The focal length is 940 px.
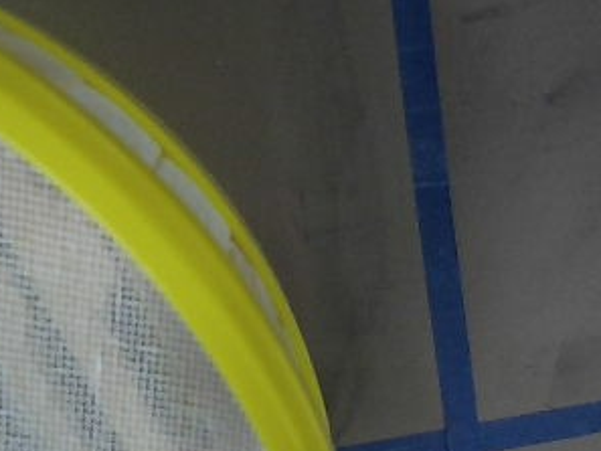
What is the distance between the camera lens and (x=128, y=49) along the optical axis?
0.25 meters

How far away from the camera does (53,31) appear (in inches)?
9.55

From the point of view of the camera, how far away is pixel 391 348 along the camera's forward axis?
0.27 meters

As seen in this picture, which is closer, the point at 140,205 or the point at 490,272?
the point at 140,205

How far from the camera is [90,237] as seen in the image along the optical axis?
148 millimetres

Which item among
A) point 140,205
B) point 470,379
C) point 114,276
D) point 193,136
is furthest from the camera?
point 470,379

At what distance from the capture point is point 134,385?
15.5 cm

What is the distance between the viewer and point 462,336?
0.27 meters

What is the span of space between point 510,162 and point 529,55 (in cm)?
2.9

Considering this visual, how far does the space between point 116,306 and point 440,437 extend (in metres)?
0.15

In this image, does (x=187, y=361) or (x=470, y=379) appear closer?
(x=187, y=361)

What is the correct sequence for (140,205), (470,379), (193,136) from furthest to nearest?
(470,379)
(193,136)
(140,205)

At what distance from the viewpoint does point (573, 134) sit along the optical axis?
263mm

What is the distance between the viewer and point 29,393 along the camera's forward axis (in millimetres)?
161

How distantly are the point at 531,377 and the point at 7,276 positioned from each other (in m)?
0.17

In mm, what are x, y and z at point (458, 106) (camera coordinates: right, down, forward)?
(43, -32, 258)

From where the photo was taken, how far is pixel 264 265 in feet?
0.46

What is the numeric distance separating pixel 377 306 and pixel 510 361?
4.3cm

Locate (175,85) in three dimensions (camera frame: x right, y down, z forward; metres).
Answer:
(-0.033, -0.037, 0.248)

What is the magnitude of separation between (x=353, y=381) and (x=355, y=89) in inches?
3.22

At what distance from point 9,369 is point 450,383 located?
0.15 m

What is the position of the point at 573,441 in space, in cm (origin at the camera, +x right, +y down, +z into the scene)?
(8.1, 6.4, 27.9)
